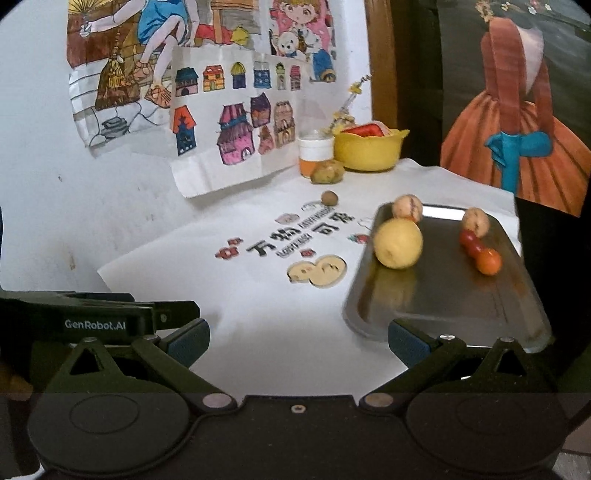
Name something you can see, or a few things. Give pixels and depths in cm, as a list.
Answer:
- brown fruit (327, 172): 55.7 cm
- yellow fruit (398, 244): 27.9 cm

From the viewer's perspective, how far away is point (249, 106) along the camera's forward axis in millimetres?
450

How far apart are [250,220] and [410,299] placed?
0.922 feet

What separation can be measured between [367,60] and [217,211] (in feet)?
2.020

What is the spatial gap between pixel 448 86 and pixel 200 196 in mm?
847

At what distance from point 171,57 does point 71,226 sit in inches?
11.46

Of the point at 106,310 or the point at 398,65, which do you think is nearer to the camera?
the point at 106,310

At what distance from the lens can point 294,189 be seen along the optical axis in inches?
22.15

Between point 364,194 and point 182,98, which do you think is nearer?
point 182,98

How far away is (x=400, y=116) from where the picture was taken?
2.313 feet

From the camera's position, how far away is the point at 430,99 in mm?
757

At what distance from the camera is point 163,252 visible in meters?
0.365

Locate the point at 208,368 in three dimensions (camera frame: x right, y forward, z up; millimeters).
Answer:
(-73, 204, -93)

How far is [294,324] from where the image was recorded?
0.244 meters

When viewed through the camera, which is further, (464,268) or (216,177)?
(216,177)

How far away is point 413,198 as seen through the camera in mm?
381

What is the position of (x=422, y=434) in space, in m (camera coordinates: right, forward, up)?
(0.024, 0.042, -0.035)

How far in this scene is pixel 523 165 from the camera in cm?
65.9
